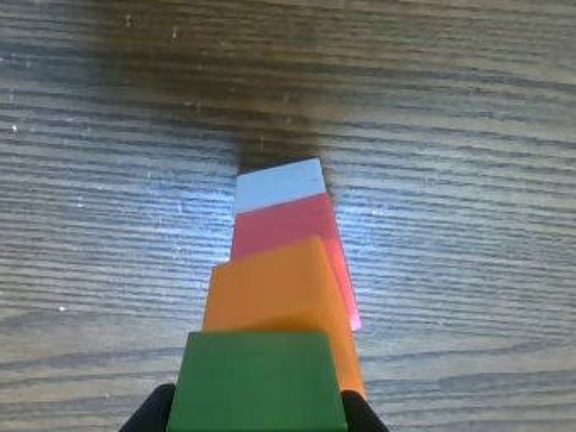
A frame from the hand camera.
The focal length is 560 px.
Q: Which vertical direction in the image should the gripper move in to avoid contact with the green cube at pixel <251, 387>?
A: Down.
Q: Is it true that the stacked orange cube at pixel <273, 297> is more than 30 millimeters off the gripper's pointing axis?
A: No.
